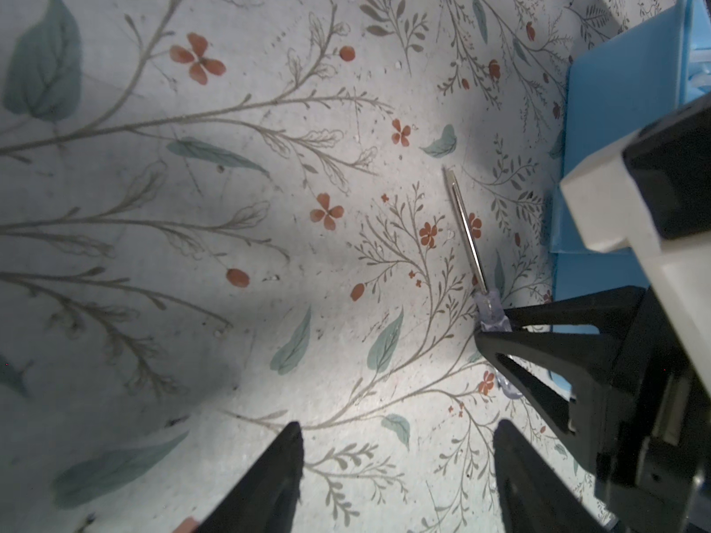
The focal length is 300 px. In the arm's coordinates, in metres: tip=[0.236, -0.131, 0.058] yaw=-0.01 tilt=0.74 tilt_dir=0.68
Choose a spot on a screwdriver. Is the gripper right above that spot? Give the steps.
Screwdriver: at (466, 231)
Where the gripper would land: (331, 387)
Gap right in the image ≈ 0.084 m
Gap up in the image ≈ 0.069 m
Image right, in the arm's axes = (cos(yaw), sin(yaw)) = (cos(-0.01), sin(-0.01)) = (1.000, -0.010)
Image up, in the arm's axes = (-sin(yaw), cos(yaw)) = (0.010, 1.000)
Move = gap right * image right + gap up * image up = 0.084 * (1.000, -0.010) + 0.069 * (0.010, 1.000) = (0.085, 0.068) m
Goal = tip + move = (0.236, -0.131) + (0.085, 0.068) = (0.321, -0.063) m
Length of the move = sqrt(0.085^2 + 0.068^2) = 0.109 m
Lined up (within 0.02 m)? 0.109 >= 0.02, so no
